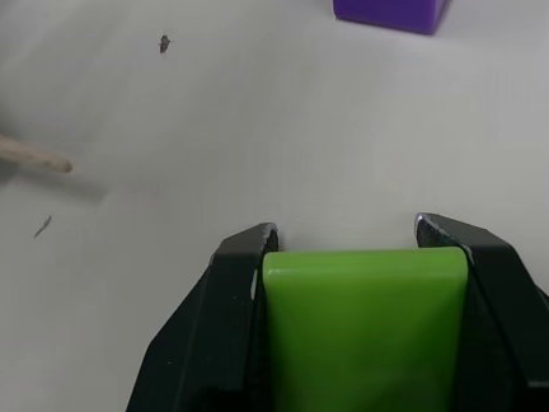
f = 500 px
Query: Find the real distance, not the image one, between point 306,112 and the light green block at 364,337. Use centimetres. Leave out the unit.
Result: 6.8
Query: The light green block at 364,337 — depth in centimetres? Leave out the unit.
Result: 7.2
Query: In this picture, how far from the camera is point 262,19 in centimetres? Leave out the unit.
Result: 14.7
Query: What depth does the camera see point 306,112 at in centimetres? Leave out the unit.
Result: 12.5
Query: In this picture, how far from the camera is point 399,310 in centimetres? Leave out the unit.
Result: 7.1
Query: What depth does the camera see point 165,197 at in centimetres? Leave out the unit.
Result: 11.7
